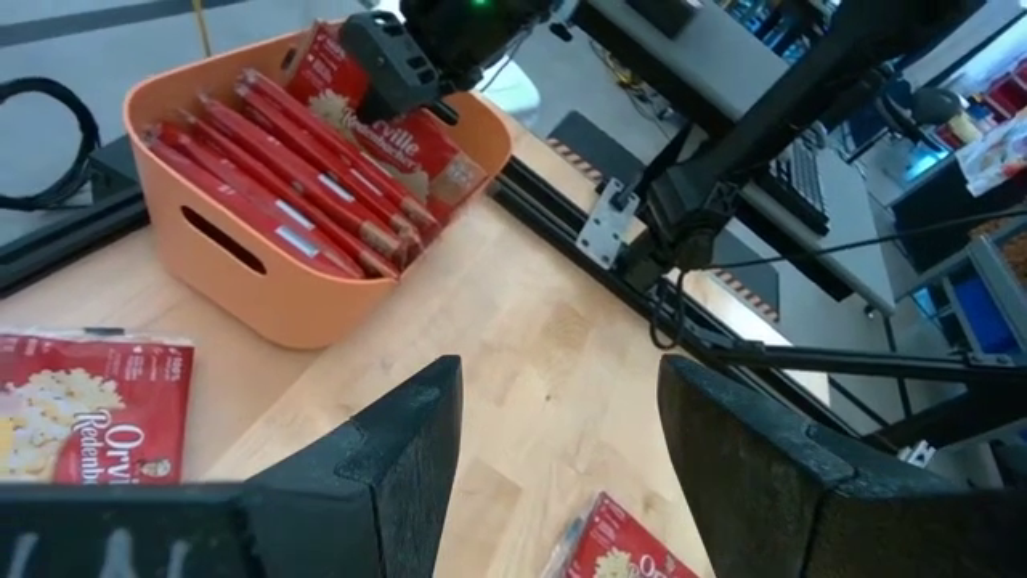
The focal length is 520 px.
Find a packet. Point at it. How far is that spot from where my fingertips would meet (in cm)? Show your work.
Where the fingertips would meet: at (565, 385), depth ≈ 11.0 cm
Packet: at (408, 143), depth ≈ 39.2 cm
Ahead = object depth − fingertip depth = 39.2 − 11.0 = 28.2 cm
Right of the fingertips ≈ -9.3 cm
Down from the fingertips ≈ -13.2 cm
Straight-line distance = √(ahead² + right² + down²) = √(28.2² + (-9.3)² + (-13.2)²) = 32.5 cm
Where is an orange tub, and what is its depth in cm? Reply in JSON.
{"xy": [300, 307], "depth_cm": 32.3}
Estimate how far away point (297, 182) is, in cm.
34.3
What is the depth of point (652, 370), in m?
0.575
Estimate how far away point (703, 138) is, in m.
0.875
